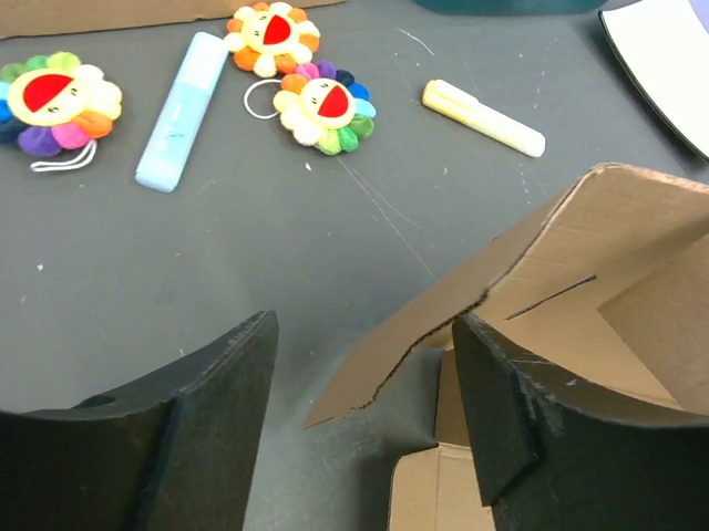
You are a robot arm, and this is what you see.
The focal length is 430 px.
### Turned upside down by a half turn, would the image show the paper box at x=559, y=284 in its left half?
yes

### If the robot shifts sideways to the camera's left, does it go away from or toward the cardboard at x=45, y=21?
toward

